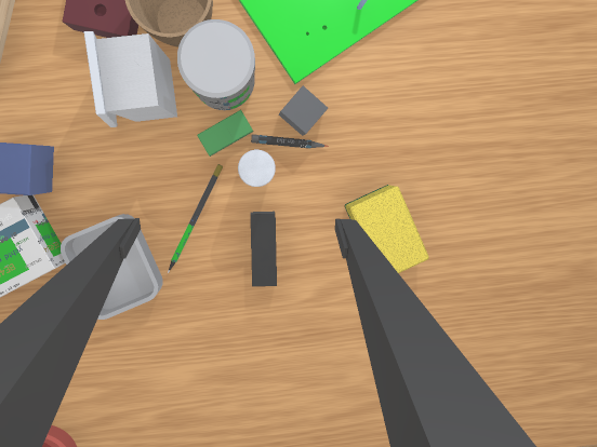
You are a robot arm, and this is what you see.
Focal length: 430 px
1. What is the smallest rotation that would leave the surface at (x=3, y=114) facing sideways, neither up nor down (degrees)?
approx. 90°
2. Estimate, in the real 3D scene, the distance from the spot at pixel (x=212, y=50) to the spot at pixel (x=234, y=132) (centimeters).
approx. 11.8 cm
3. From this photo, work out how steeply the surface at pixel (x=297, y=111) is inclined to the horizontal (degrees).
approx. 0°
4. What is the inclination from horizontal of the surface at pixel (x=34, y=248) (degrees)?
approx. 1°
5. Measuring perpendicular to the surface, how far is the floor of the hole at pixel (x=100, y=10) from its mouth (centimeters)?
approx. 0.8 cm
